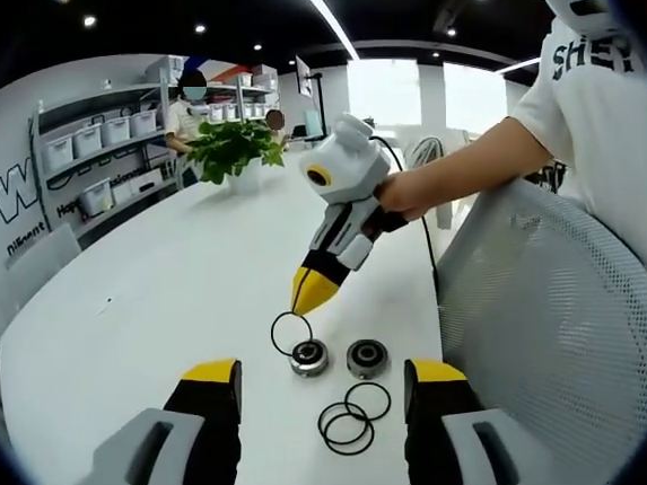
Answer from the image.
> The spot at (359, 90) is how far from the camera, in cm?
Roughly 483.3 cm
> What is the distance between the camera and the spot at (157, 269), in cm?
Roughly 43.8 cm
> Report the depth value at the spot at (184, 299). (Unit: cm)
Roughly 34.1 cm
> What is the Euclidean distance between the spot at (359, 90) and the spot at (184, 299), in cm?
Roughly 592.8 cm
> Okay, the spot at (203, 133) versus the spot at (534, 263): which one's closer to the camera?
The spot at (534, 263)
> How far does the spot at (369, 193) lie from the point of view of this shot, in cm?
Roughly 21.9 cm
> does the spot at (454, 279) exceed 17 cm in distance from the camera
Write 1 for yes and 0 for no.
1
